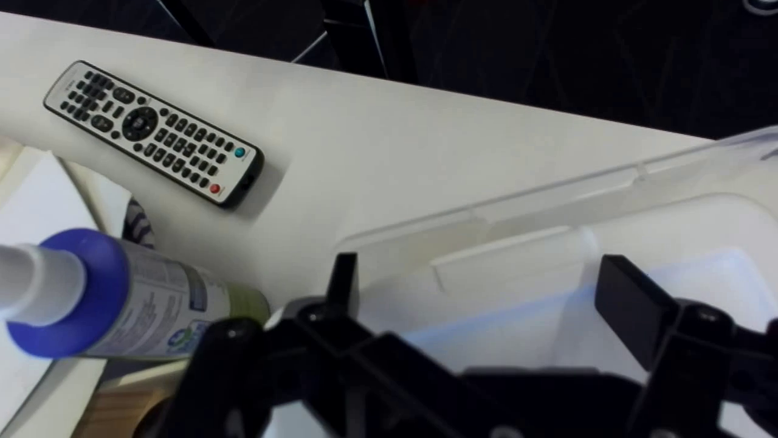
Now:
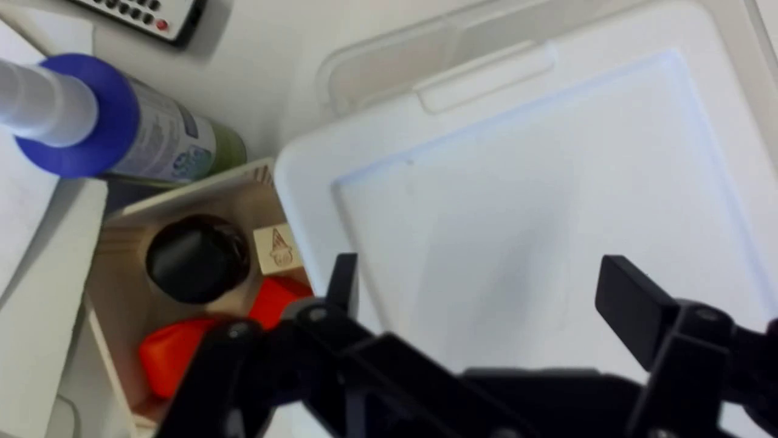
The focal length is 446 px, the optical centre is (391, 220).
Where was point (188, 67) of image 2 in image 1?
[234, 227]
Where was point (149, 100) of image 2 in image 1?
[147, 276]
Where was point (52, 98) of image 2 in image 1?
[30, 277]
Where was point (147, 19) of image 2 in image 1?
[203, 183]
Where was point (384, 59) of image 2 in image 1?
[404, 246]
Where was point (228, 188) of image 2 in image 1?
hidden
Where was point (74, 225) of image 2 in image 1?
[67, 390]
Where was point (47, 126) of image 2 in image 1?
[21, 306]
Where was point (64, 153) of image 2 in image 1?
[40, 330]
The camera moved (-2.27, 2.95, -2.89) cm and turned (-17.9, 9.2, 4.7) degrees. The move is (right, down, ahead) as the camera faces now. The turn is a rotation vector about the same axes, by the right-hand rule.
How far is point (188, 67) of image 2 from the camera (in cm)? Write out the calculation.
Match in image 1: (234, 227)
Lens distortion: small
Corrected for the turn = (234, 227) rotated by (17.9, -9.2, -4.7) degrees = (134, 96)
Shift in x = 134 - 188 = -54 px
Pixels from centre = 134 - 391 = -257 px
Depth = (focal length · move right - pixels from centre · move ahead) / shift = (446 · (-2.27) - (-257) · (-2.89)) / (-54) = (-1012.42 - 742.73) / (-54) = -1755.15 / (-54) = 32.5 cm
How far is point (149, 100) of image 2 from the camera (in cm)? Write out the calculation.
Match in image 1: (147, 276)
Lens distortion: small
Corrected for the turn = (147, 276) rotated by (17.9, -9.2, -4.7) degrees = (43, 159)
Shift in x = 43 - 149 = -106 px
Pixels from centre = 43 - 391 = -348 px
Depth = (focal length · move right - pixels from centre · move ahead) / shift = (446 · (-2.27) - (-348) · (-2.89)) / (-106) = (-1012.42 - 1005.72) / (-106) = -2018.14 / (-106) = 19.0 cm
